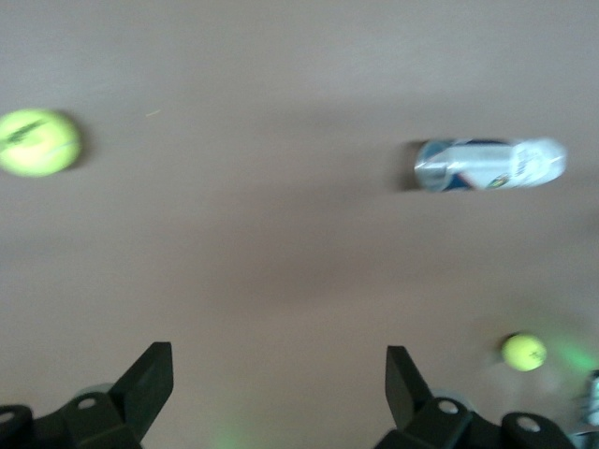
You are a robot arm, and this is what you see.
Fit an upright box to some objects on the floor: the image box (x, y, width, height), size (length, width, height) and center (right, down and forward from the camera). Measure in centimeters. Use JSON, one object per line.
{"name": "clear plastic bottle", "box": [415, 138, 152, 54], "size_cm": [23.4, 7.0, 7.0], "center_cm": [29.1, -9.6, 55.1]}

